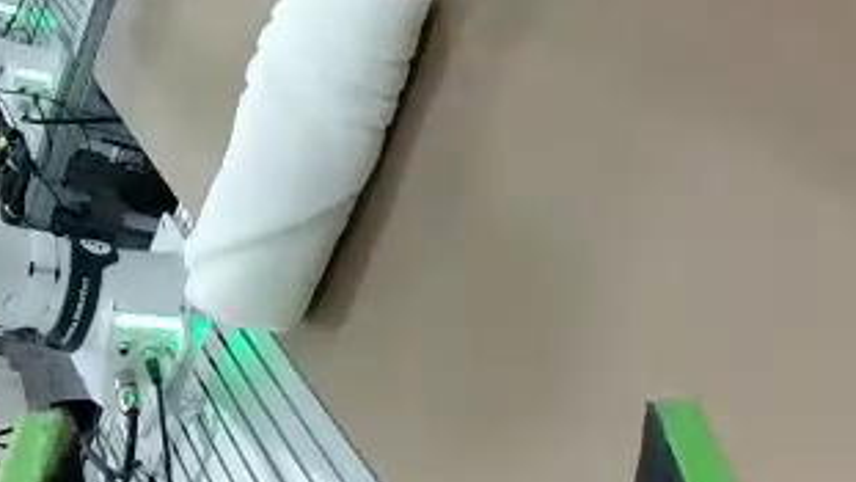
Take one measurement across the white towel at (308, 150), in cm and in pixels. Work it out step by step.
Physical size ≈ 8.0 cm
Edges: (234, 124), (369, 172)
Size in the image = √((369 − 234)² + (172 − 124)²) = 143 px
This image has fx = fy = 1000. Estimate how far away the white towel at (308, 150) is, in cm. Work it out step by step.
Distance = focal length × physical size / size in the image = 1000 × 8.0 / 143 = 55.9 cm
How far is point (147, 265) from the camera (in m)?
1.092
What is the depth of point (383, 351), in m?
0.522
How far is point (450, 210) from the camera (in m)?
0.505
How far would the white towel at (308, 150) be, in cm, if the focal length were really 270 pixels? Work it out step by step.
Distance = focal length × physical size / size in the image = 270 × 8.0 / 143 = 15.1 cm
